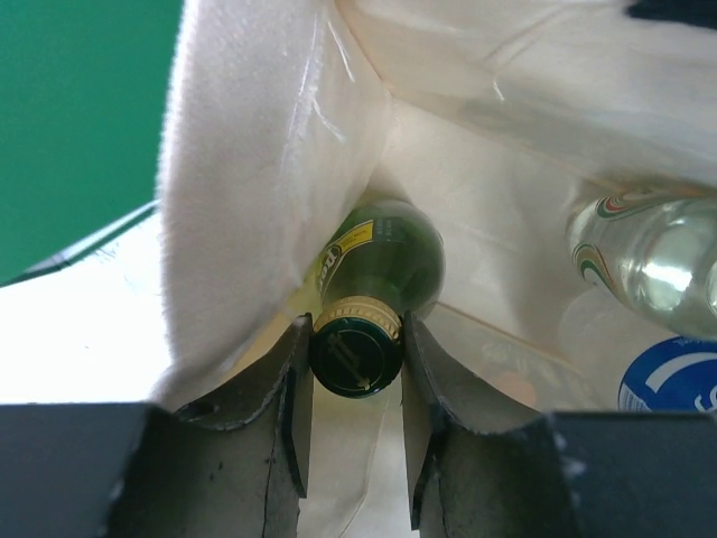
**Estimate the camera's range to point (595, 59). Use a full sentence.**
The distance from the camera to point (595, 59) is 122 millimeters.

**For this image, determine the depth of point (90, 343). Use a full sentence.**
From where the picture was taken, point (90, 343) is about 358 millimeters away.

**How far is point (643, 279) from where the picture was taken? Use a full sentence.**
The picture puts point (643, 279) at a depth of 201 millimeters.

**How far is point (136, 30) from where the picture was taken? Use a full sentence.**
Point (136, 30) lies at roughly 257 millimeters from the camera.

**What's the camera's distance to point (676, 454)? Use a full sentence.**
The z-distance from the camera to point (676, 454) is 32 millimeters.

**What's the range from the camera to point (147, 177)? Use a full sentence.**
Point (147, 177) sits 270 millimeters from the camera.

